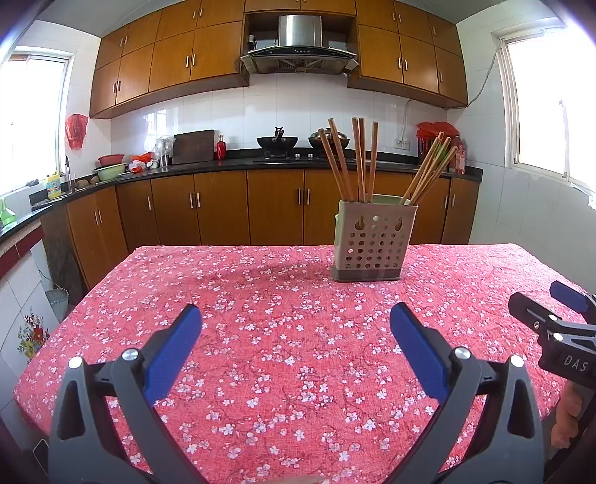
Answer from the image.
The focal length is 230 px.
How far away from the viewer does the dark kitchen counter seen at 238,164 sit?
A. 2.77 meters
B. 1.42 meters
B
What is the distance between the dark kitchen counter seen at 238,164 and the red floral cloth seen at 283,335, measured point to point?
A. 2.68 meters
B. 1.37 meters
B
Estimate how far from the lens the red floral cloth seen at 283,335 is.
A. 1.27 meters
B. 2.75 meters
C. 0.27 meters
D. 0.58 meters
C
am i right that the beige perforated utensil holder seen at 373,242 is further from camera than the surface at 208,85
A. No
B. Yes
A
